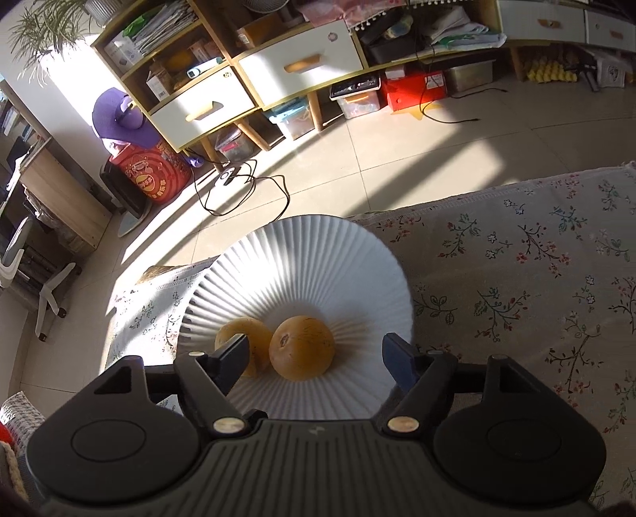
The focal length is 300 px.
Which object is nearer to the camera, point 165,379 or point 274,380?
point 165,379

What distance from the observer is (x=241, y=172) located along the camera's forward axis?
105.1 cm

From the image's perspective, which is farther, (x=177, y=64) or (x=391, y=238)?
(x=177, y=64)

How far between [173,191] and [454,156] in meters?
1.122

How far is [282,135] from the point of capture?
1.089 m

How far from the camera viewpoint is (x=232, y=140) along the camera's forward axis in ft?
3.371

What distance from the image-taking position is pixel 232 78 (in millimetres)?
778

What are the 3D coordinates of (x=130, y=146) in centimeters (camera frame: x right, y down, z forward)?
(-75.7, -50.6, 96.1)

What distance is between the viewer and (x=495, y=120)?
0.716 meters

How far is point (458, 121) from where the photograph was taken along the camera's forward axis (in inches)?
30.35

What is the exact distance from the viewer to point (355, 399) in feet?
0.574

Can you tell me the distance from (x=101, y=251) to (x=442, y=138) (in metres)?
1.675

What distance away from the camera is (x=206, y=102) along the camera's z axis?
83.5 cm

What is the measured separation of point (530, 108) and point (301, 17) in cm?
82.0

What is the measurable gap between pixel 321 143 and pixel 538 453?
3.408ft

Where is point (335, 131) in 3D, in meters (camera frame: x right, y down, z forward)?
(0.072, -0.492, 0.972)

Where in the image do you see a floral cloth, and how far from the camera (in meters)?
[536, 270], 0.191 meters

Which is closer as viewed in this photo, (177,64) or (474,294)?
(474,294)

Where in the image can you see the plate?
(318,254)
